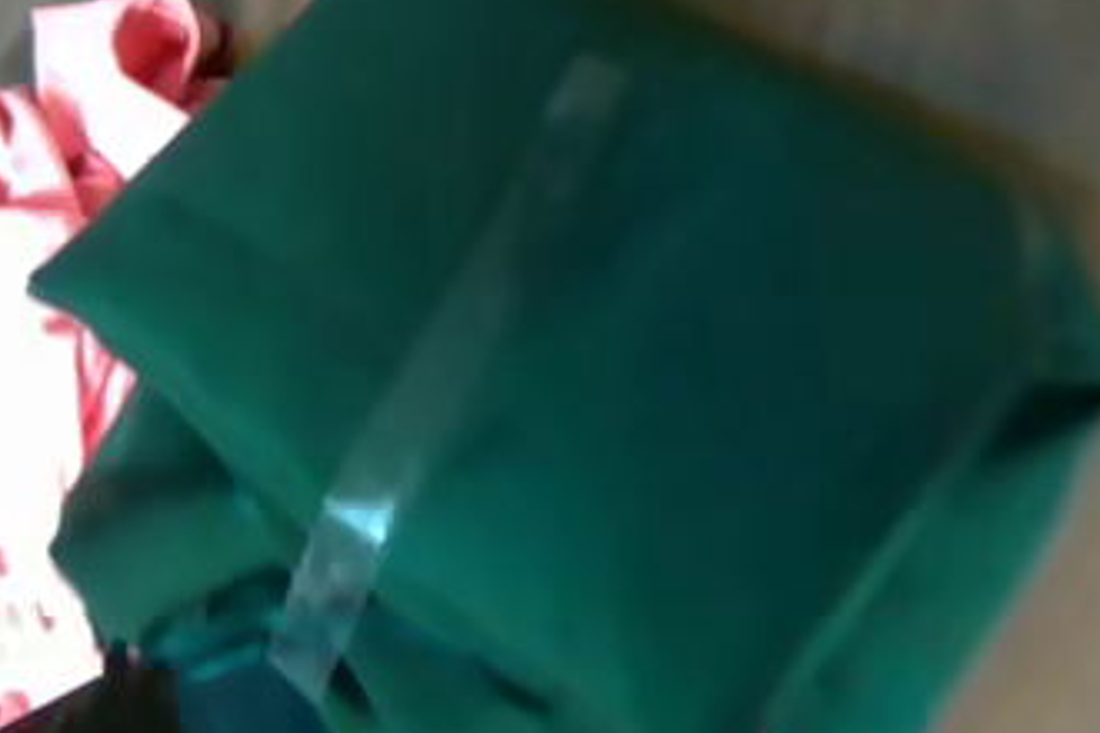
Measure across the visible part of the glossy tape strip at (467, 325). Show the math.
Real size ~ 12.2 cm
Edge pixels: (281, 672), (608, 64)
Apparent size = sqrt((608 - 281)**2 + (672 - 64)**2) = 690 px
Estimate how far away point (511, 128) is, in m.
0.19
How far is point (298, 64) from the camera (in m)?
0.20
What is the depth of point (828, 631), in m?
0.16
